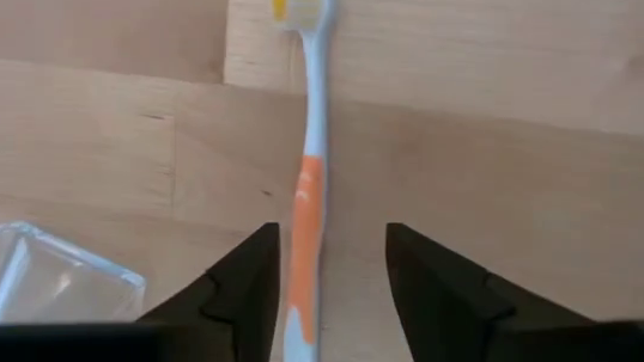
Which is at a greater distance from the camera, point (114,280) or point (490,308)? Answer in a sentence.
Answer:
Between point (490,308) and point (114,280), the one that lies farther from the camera is point (114,280).
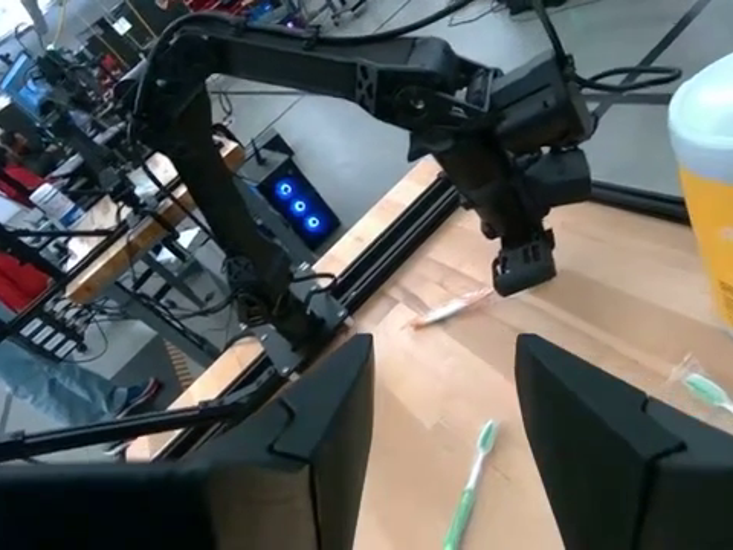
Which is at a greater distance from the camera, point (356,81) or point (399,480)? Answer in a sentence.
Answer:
Between point (399,480) and point (356,81), the one that lies farther from the camera is point (399,480).
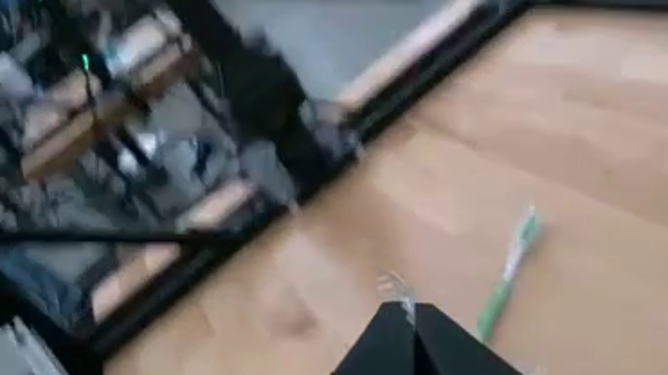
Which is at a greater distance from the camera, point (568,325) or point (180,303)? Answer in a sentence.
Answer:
Between point (180,303) and point (568,325), the one that lies farther from the camera is point (180,303).
